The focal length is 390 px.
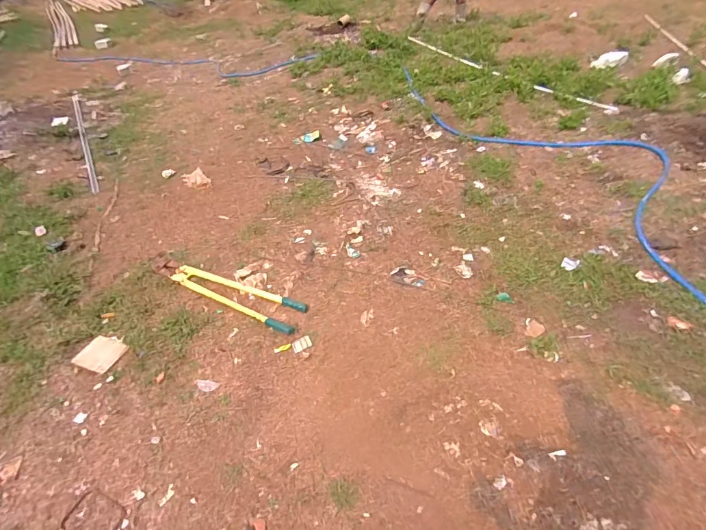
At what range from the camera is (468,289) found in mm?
1888

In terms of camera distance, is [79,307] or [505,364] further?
[79,307]

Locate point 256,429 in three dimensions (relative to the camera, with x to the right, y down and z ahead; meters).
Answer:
(-0.375, 0.638, 1.496)

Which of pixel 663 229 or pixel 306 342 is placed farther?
pixel 663 229

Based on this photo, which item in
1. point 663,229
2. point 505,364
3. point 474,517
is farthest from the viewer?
point 663,229

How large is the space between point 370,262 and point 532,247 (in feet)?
2.85

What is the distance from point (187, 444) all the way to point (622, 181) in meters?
2.62

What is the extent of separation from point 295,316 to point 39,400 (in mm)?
1113

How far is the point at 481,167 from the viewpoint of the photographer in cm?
259.6

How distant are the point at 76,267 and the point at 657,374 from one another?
2852mm

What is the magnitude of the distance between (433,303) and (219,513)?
3.915ft

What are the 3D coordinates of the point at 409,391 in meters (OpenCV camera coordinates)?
(0.225, 0.504, 1.540)

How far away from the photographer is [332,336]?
1762 mm

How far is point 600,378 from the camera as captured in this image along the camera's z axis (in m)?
1.52

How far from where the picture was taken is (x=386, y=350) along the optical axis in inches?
66.05

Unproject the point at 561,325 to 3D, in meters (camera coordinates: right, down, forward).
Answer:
(0.920, 0.267, 1.699)

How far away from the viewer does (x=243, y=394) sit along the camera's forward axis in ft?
5.29

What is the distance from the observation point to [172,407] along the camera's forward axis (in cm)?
157.5

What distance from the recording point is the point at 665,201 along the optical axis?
2.09m

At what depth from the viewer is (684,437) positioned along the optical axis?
1335mm

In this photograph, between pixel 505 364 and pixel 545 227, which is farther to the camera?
pixel 545 227

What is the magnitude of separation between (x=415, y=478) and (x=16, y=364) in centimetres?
179.1

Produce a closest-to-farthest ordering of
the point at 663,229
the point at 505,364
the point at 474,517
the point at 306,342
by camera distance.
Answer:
the point at 474,517, the point at 505,364, the point at 306,342, the point at 663,229
